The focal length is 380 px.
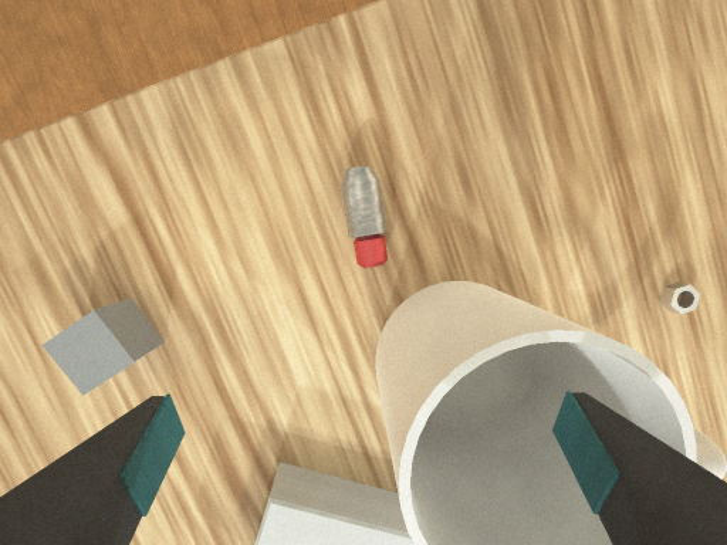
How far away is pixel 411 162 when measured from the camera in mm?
172

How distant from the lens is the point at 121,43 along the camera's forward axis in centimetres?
87.7

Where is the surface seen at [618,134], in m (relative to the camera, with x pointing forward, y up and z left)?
(0.174, 0.064, -0.118)

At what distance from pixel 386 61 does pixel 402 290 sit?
0.337 feet

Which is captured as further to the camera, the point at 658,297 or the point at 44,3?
the point at 44,3

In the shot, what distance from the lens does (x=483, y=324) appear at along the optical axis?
0.108m

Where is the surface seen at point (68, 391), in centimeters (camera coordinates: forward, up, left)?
(17.8, -5.6, 14.0)

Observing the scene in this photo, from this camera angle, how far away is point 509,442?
16.9cm

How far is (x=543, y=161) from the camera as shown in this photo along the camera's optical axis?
0.174 m

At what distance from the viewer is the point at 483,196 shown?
0.175 meters

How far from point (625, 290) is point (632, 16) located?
0.407 feet

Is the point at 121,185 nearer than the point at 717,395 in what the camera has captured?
Yes

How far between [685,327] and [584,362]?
0.094 metres

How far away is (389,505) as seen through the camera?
179 mm

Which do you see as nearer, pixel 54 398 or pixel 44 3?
pixel 54 398

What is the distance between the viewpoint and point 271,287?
17.6 cm

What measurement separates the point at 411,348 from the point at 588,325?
0.110 m
